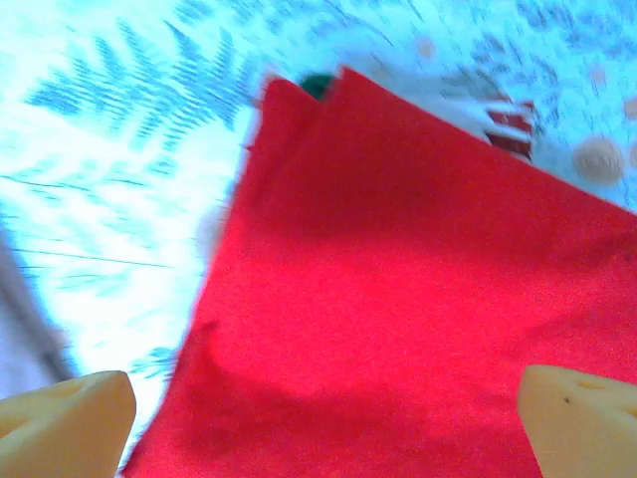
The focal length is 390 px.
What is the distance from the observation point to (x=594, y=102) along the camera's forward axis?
29.7cm

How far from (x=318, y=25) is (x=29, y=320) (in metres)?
0.281

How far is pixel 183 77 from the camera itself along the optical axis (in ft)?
0.899

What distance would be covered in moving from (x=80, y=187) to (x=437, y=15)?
0.947ft

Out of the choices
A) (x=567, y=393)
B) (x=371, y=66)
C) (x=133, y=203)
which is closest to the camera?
(x=567, y=393)

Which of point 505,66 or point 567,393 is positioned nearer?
point 567,393

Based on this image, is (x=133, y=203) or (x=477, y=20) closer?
(x=133, y=203)

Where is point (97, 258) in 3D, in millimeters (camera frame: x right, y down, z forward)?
(-148, 13, 254)

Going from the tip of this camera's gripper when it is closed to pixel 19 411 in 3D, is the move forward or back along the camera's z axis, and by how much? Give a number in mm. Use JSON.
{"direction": "back", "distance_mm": 22}

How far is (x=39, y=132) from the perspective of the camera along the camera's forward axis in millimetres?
261

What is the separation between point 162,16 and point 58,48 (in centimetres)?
7.5

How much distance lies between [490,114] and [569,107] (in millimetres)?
65

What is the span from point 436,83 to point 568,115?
0.105 m

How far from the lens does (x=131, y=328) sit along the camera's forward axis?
0.820ft

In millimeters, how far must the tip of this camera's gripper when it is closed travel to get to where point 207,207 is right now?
196

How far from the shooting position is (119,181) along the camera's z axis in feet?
0.857

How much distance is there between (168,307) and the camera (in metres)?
0.253

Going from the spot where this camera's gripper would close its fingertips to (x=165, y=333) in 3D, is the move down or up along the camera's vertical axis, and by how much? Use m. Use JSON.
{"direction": "down", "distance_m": 0.026}

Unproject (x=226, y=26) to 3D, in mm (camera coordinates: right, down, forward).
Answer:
(-69, -155, 281)

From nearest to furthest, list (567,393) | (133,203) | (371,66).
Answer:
1. (567,393)
2. (133,203)
3. (371,66)

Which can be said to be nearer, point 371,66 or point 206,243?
point 206,243

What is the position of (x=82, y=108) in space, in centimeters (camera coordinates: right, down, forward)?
(-16.5, -9.0, 26.5)

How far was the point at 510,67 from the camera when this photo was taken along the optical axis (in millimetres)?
295

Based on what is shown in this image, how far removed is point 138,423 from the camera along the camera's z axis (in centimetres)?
24.3

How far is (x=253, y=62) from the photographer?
0.279 meters

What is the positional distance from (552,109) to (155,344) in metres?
0.332

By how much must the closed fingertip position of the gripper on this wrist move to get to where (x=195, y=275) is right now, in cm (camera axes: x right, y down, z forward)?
(-8.5, -1.1, 16.4)
